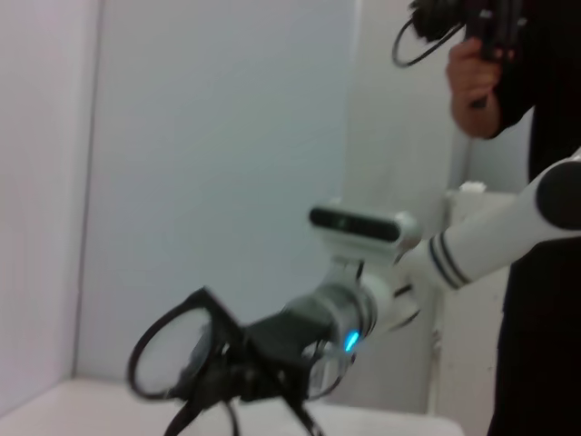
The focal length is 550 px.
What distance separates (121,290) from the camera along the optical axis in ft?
2.850

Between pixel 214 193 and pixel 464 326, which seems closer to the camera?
pixel 214 193

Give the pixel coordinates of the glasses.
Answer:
(169, 354)

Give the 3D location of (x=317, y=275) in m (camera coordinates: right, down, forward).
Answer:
(0.049, 0.083, 0.825)

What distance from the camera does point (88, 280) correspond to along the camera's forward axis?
878 millimetres

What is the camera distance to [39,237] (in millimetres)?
752

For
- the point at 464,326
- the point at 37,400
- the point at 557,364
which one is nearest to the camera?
the point at 37,400

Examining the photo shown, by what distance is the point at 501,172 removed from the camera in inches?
132.89

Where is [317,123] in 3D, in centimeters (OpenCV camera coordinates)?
(4.9, -14.6, 83.6)

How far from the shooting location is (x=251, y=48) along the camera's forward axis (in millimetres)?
858

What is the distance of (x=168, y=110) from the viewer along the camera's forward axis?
2.869ft

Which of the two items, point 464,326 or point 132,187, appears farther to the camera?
point 464,326

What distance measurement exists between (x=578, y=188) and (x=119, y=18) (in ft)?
2.376

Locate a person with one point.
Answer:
(550, 109)

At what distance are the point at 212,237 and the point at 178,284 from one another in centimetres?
9.1

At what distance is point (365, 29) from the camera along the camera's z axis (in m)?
1.926

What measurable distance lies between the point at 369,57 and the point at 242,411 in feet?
4.809

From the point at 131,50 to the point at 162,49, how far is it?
0.053 meters

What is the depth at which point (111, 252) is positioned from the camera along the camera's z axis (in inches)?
34.41
